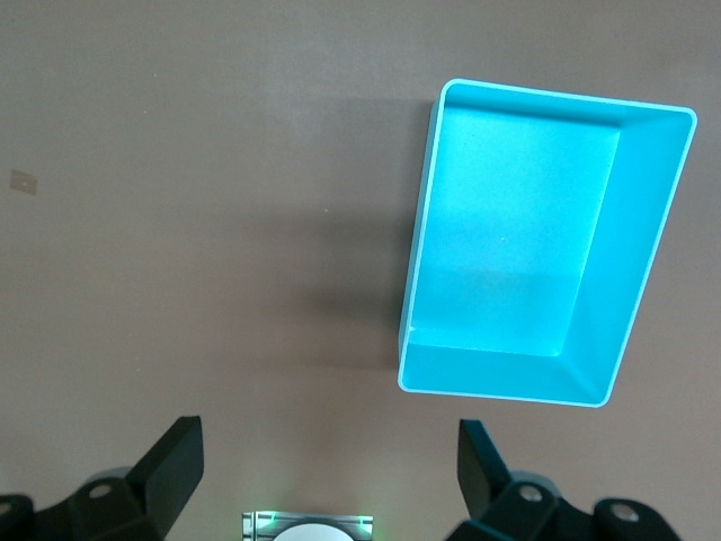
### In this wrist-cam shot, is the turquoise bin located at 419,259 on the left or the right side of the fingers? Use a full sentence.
Relative to my fingers, the turquoise bin located at 419,259 is on my right.

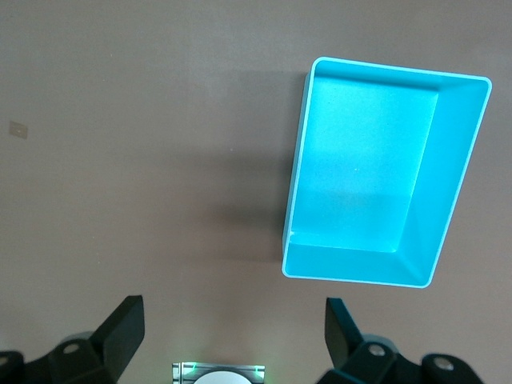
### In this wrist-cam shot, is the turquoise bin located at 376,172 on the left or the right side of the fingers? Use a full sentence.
Relative to my fingers, the turquoise bin located at 376,172 is on my right.

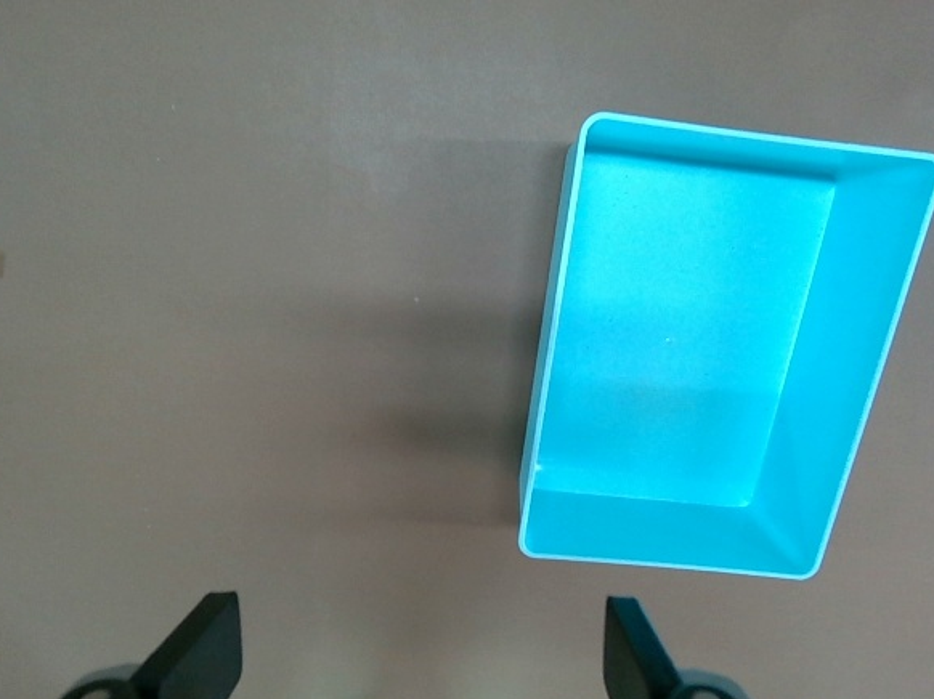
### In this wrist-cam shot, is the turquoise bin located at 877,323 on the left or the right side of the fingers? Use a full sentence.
Relative to my fingers, the turquoise bin located at 877,323 is on my right.

